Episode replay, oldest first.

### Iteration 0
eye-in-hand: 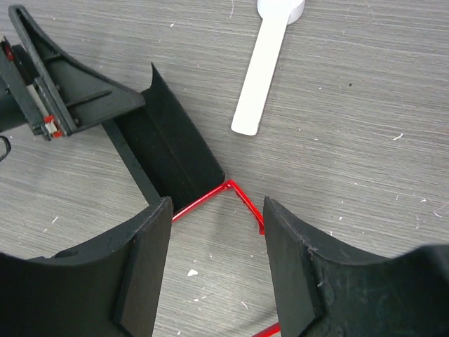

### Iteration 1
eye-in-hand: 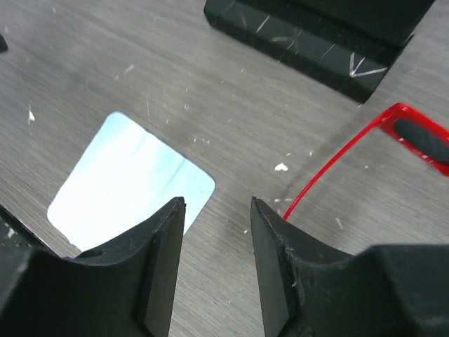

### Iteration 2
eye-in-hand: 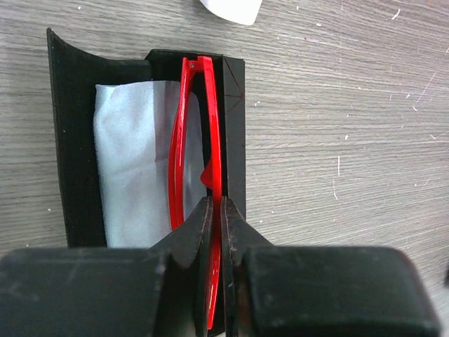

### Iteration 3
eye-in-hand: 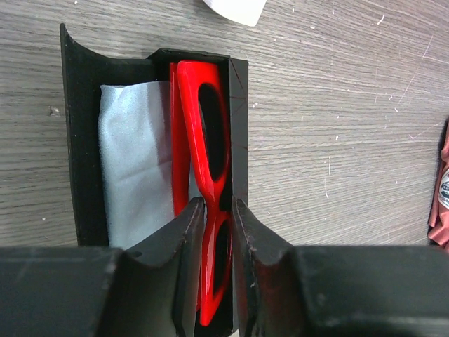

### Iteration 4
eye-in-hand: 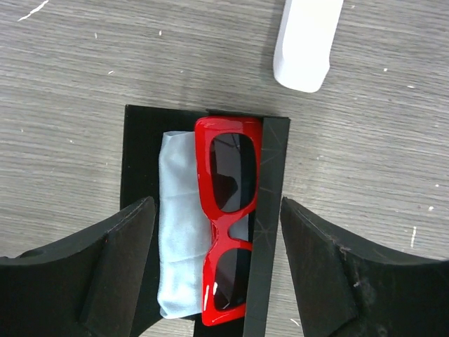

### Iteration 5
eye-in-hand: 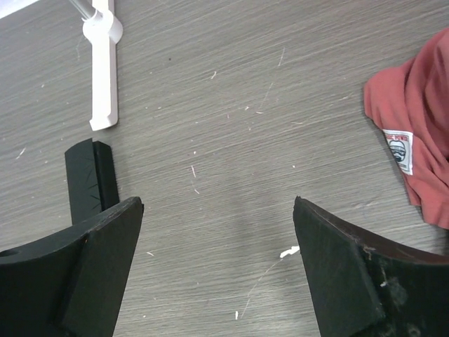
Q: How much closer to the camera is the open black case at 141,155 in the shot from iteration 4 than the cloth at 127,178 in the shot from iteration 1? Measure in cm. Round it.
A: 11cm
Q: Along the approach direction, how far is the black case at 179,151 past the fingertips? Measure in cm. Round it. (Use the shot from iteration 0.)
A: 15cm
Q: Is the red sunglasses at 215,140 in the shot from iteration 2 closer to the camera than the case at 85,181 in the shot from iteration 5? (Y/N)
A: Y
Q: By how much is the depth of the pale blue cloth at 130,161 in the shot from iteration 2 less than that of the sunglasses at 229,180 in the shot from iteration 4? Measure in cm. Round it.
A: 3cm
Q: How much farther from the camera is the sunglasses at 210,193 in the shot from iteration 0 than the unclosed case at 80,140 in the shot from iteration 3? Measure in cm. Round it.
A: 20cm
